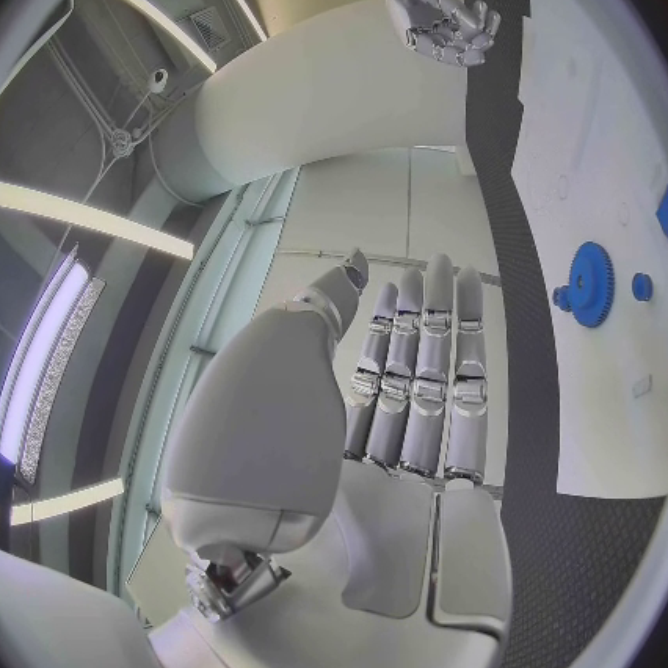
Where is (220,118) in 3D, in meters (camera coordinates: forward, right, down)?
(0.932, -0.669, -1.050)

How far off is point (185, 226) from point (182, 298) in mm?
596

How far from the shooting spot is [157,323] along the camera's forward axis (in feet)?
4.483

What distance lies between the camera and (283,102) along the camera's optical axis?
851 mm

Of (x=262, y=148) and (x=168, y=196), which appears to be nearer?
(x=262, y=148)

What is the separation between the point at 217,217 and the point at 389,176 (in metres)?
1.391

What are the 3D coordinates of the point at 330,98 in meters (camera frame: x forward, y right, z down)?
(0.802, -0.006, -0.915)

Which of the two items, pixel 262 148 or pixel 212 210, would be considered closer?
pixel 262 148

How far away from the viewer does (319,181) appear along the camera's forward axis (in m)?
1.543

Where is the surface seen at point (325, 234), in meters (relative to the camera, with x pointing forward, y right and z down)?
(1.377, -0.055, -0.533)

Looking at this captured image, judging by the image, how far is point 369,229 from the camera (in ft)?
4.226

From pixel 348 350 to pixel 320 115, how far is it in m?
0.978

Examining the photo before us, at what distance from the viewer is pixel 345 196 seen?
4.653ft

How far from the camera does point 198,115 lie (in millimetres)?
905

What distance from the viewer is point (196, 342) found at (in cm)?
162.7

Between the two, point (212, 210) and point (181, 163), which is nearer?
point (181, 163)

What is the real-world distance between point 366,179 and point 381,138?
1.634ft

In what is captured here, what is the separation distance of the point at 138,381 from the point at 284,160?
5.619ft

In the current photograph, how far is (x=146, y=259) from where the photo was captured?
4.445 ft

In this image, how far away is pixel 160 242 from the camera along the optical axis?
102.8 centimetres

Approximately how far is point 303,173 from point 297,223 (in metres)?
0.469
